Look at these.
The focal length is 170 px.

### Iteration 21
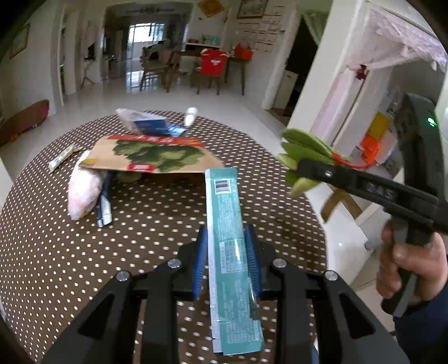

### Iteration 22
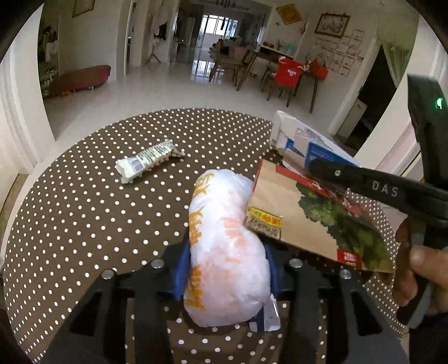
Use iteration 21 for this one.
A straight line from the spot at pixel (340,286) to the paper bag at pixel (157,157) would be 20.0 cm long.
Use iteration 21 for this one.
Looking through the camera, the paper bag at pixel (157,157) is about 18.3 cm away.

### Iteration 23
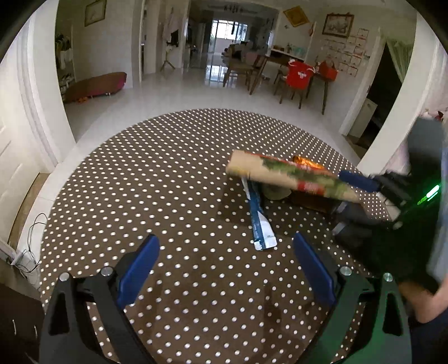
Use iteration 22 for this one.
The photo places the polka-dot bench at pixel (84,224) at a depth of 12.5 cm.
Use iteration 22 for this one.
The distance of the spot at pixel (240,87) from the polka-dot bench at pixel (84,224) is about 318.7 cm.
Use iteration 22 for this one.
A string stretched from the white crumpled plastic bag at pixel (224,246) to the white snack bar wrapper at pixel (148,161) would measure 13.7 cm.
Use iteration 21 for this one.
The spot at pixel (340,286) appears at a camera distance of 6.4 cm.
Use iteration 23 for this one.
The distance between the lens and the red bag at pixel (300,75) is 212.9 cm.
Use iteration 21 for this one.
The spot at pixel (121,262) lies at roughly 14.1 cm from the camera.
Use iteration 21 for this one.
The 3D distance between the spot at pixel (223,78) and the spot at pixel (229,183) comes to 421.6 cm.
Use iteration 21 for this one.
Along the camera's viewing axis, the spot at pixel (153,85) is 269.7 cm out.
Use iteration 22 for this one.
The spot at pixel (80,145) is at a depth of 17.7 cm.
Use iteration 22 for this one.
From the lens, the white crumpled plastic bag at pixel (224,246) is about 8.9 cm away.
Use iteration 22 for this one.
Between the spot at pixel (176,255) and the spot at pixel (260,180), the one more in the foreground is the spot at pixel (176,255).
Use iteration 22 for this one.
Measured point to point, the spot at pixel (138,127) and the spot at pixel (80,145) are 9.6 cm apart.
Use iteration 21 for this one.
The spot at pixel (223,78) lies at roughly 350.6 cm from the camera.
